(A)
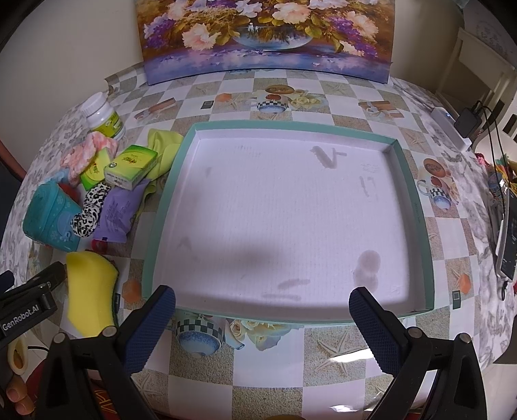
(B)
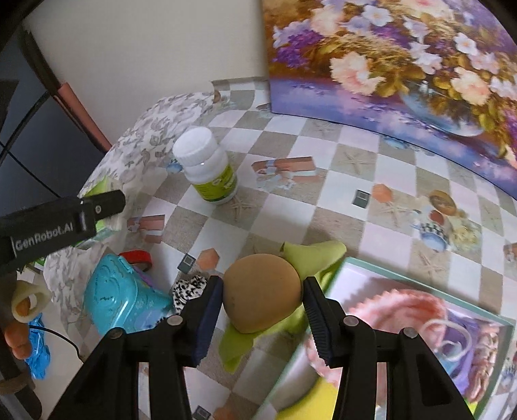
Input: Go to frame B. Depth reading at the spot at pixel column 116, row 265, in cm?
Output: About 17.9 cm from the camera.
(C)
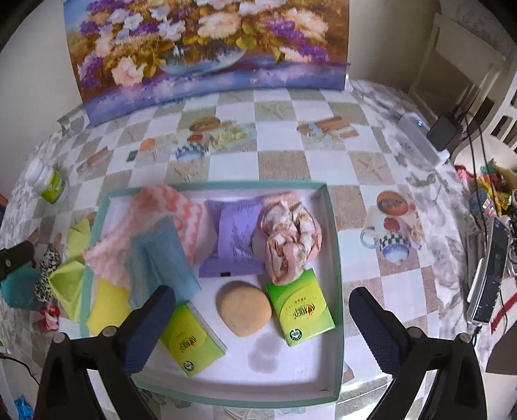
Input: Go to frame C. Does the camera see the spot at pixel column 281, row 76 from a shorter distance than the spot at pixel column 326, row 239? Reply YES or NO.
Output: NO
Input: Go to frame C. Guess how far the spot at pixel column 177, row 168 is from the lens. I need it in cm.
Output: Maybe 28.1 cm.
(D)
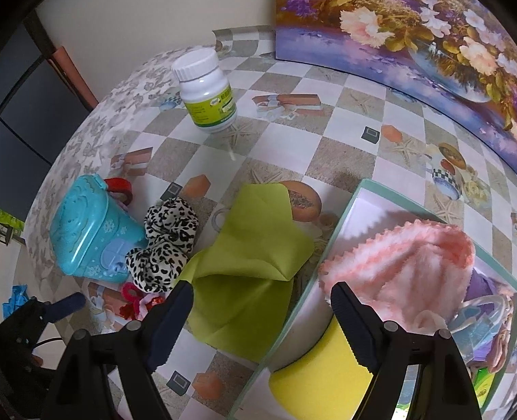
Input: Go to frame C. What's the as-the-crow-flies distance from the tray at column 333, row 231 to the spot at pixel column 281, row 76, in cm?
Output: Roughly 31.6 cm.
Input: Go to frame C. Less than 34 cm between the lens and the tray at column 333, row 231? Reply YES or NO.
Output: YES
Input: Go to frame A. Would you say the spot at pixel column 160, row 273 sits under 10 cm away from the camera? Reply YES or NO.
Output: NO
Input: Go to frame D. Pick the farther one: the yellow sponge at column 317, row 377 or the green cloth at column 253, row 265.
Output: The farther one is the green cloth.
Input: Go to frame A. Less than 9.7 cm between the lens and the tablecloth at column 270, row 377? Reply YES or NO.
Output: NO
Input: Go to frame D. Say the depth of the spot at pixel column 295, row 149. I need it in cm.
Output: Somewhere near 22.1 cm.
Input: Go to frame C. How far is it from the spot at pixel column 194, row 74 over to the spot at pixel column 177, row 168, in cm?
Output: Approximately 21.1 cm.
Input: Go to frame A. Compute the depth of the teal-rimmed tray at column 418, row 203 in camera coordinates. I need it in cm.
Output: That's 19.6 cm.
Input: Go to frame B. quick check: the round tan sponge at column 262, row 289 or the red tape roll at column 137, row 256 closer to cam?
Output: The nearer one is the round tan sponge.
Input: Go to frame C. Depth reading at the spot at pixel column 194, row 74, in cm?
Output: Roughly 33.1 cm from the viewpoint.
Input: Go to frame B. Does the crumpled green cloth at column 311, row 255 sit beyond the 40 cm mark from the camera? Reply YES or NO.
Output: NO
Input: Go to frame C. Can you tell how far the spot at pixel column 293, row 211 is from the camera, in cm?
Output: About 21.4 cm from the camera.
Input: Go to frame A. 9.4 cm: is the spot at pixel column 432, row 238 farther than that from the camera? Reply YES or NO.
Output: YES
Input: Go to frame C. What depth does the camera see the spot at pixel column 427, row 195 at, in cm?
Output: Around 24.7 cm.
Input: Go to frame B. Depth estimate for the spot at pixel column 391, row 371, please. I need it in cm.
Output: Roughly 4.9 cm from the viewpoint.
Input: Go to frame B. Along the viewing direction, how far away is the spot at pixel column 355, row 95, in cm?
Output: Roughly 27.6 cm from the viewpoint.
